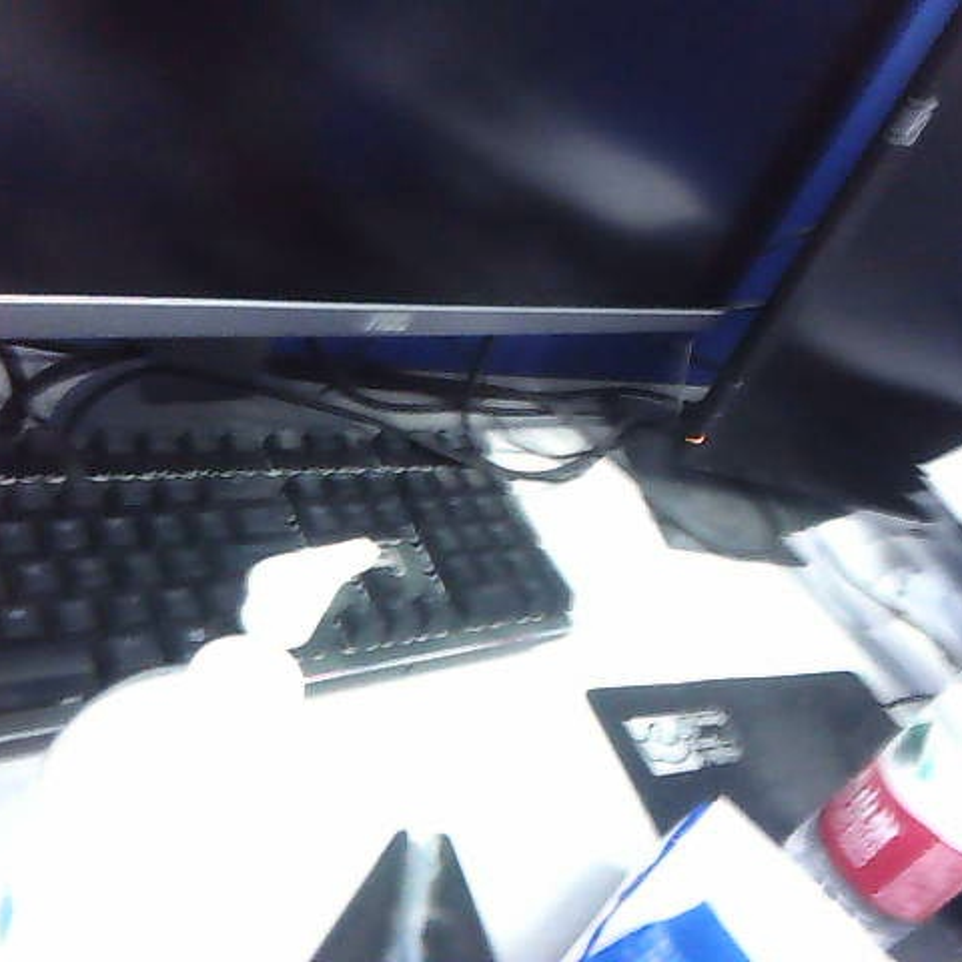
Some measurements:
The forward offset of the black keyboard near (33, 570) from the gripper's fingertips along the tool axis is 21.7 cm.
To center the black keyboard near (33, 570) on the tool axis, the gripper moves 17.1 cm to the left and 11.5 cm down.
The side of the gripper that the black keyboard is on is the left.
